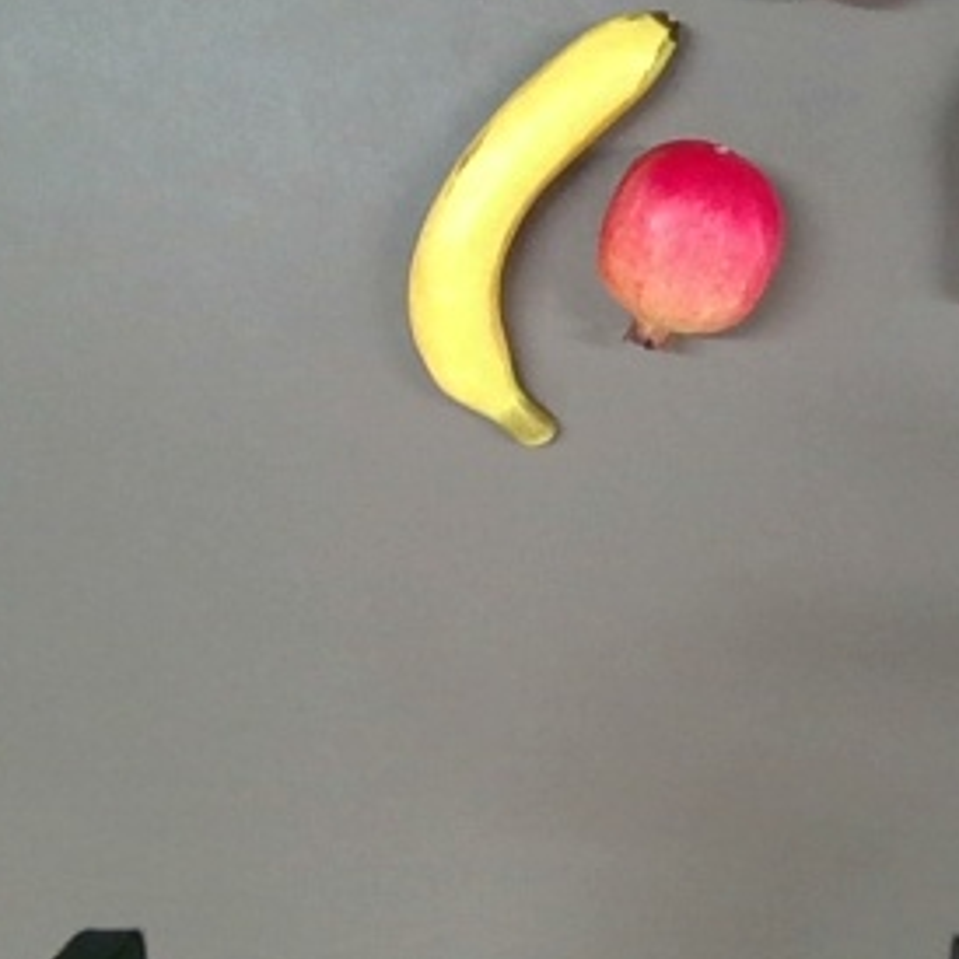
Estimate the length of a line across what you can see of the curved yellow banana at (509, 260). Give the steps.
Real size ~ 16.3 cm
Endpoints: (464, 404), (581, 34)
Apparent size = sqrt((581 - 464)**2 + (404 - 34)**2) = 388 px
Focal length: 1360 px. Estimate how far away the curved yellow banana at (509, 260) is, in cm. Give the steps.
Depth = focal length * real size / apparent size = 1360 * 16.3 / 388 = 57.1 cm
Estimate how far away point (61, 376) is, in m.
0.62
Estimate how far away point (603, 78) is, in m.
0.55
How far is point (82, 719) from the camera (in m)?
0.66
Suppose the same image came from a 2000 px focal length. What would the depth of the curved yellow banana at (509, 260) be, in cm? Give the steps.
Depth = focal length * real size / apparent size = 2000 * 16.3 / 388 = 84.0 cm
